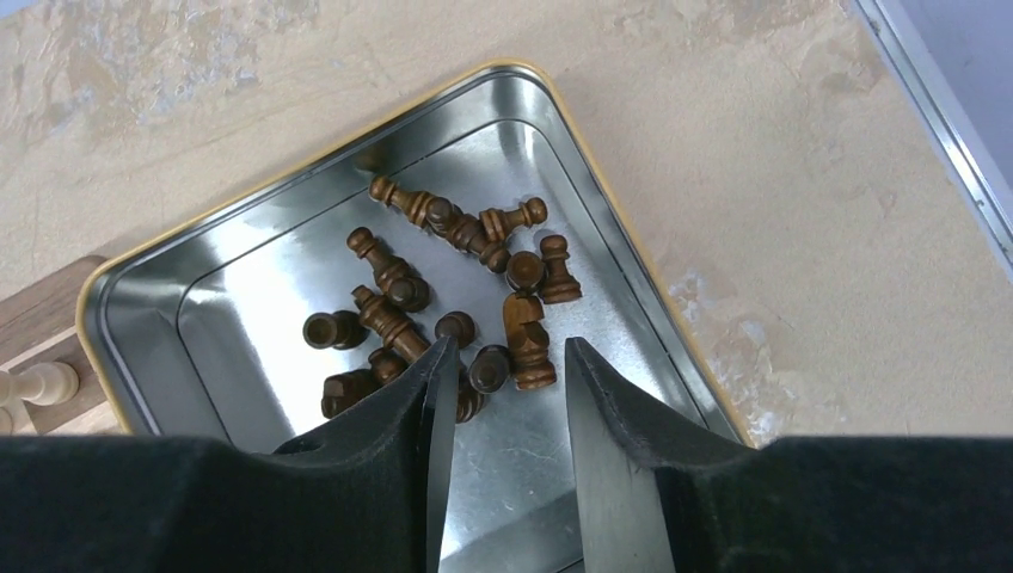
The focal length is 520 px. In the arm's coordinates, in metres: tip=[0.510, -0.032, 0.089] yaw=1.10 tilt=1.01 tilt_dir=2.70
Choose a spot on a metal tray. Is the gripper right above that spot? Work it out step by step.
Metal tray: at (198, 307)
Going straight down, the gripper lands at: (519, 349)
Error right in the picture ≈ -0.141 m
Error up in the picture ≈ 0.018 m
Picture right, in the arm's axes = (cos(yaw), sin(yaw)) = (cos(1.10), sin(1.10)) = (0.454, 0.891)
Picture up, in the arm's axes = (-sin(yaw), cos(yaw)) = (-0.891, 0.454)
Move = error right * picture right + error up * picture up = -0.141 * (0.454, 0.891) + 0.018 * (-0.891, 0.454) = (-0.080, -0.117) m
Goal = tip + move = (0.510, -0.032) + (-0.080, -0.117) = (0.430, -0.149) m
Distance to move = sqrt((-0.080)^2 + (-0.117)^2) = 0.142 m
Lined up (within 0.02 m)? 0.142 >= 0.02, so no
